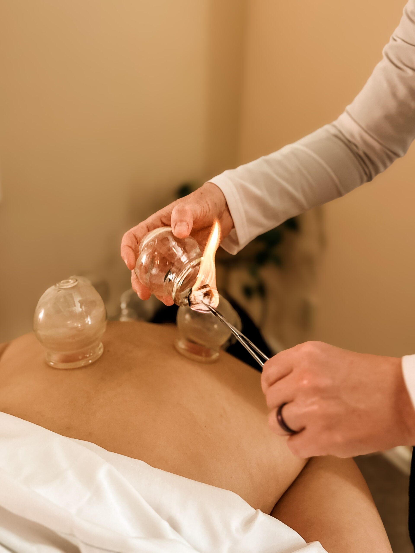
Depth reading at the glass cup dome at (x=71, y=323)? around 22.8 inches
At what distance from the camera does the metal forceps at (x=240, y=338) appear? around 17.4 inches
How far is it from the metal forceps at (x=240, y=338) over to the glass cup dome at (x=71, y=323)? around 8.5 inches
